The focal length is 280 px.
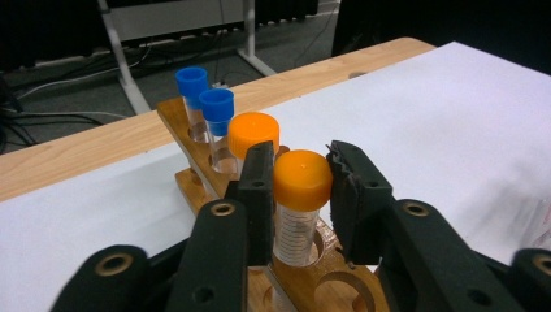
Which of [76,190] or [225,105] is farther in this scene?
[76,190]

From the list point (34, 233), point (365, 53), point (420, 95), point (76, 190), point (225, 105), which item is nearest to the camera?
point (225, 105)

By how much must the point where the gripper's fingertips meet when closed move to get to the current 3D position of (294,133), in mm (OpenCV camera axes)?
(12, -33, 205)

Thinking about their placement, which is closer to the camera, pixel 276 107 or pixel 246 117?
pixel 246 117

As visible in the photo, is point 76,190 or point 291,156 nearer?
point 291,156

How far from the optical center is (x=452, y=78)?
43.9cm

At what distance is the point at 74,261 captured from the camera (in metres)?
0.198

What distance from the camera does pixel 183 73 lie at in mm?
154

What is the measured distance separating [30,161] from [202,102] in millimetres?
274

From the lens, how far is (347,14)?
1404 millimetres

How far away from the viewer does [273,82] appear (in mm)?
439

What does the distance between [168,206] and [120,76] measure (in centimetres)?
165.8

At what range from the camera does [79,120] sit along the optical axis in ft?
4.355

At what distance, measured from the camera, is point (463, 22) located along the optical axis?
1.012 m

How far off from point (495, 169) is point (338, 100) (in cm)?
18.9

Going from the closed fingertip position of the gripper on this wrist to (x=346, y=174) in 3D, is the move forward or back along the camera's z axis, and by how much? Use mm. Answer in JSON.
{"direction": "back", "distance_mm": 33}

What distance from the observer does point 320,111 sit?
1.158ft

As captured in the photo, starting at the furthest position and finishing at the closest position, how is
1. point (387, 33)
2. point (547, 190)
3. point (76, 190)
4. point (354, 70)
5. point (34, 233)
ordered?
point (387, 33), point (354, 70), point (547, 190), point (76, 190), point (34, 233)

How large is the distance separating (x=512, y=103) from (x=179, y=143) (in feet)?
1.482

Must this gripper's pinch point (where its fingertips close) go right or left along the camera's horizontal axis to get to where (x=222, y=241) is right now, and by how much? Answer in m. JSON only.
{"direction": "left", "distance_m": 0.021}

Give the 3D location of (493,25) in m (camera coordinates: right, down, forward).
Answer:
(0.719, -0.433, 0.925)

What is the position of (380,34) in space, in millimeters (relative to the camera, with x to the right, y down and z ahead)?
(533, -622, 1432)

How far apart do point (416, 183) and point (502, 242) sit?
3.08 inches

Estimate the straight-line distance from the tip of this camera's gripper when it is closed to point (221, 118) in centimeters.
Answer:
4.9

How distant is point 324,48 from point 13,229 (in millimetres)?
2105

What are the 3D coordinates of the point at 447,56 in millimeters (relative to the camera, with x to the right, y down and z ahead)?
(307, -178, 500)

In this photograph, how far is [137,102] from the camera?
4.585 ft
